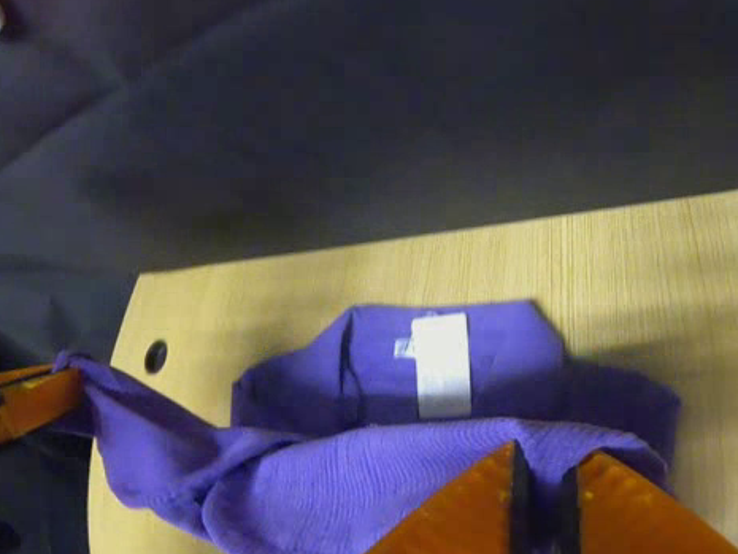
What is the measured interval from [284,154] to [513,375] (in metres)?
0.235

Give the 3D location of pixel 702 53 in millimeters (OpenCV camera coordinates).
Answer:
(140, -112, 167)

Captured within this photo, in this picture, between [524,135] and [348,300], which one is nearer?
[524,135]

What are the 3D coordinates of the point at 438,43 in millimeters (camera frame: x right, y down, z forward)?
(24, -109, 190)

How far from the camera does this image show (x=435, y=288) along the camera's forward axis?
0.453m

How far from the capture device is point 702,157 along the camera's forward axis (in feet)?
0.886

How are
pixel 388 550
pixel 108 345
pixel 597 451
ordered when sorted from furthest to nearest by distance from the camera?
1. pixel 108 345
2. pixel 597 451
3. pixel 388 550

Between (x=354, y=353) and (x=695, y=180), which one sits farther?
(x=354, y=353)

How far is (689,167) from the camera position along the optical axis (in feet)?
0.947

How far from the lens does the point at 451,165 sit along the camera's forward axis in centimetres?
31.7

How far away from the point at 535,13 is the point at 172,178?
0.288 m

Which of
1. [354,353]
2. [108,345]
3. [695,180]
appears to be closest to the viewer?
[695,180]

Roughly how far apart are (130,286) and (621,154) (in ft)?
2.397

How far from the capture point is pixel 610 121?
0.239 metres

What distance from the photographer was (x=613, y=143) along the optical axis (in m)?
0.266

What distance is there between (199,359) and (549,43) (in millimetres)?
547

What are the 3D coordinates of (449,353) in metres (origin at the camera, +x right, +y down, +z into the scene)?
(0.062, 0.069, 0.400)

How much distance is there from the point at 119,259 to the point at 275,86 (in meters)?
0.500

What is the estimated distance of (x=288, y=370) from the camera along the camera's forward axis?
0.487m

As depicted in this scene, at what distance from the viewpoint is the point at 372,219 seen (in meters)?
0.438

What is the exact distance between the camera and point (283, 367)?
0.494 metres

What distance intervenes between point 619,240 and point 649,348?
0.108 m

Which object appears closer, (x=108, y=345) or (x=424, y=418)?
(x=424, y=418)
